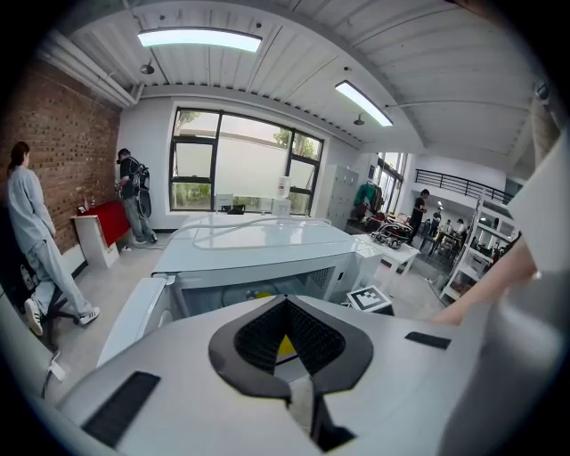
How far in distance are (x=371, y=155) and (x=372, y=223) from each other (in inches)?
92.59

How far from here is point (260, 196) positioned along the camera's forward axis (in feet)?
10.477

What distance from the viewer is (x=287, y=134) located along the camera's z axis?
282.9cm

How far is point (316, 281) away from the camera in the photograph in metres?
0.325

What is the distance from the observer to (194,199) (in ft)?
8.491

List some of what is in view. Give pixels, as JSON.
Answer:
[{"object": "door", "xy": [134, 316]}]

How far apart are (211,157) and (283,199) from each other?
1.769 meters

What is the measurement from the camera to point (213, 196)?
268.3cm

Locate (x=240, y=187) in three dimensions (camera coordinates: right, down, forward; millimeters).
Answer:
(-1004, -972, 2902)

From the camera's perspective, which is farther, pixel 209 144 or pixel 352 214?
pixel 352 214

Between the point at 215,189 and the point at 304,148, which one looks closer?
the point at 215,189

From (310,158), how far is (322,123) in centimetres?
94.9

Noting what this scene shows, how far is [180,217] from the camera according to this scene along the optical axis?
2350mm

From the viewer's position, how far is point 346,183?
3.196m

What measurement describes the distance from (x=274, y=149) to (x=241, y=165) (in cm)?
86.3

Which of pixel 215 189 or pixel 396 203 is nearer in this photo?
pixel 215 189

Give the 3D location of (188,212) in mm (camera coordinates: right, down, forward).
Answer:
(-2042, -379, 2510)

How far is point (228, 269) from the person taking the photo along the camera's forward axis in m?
0.163
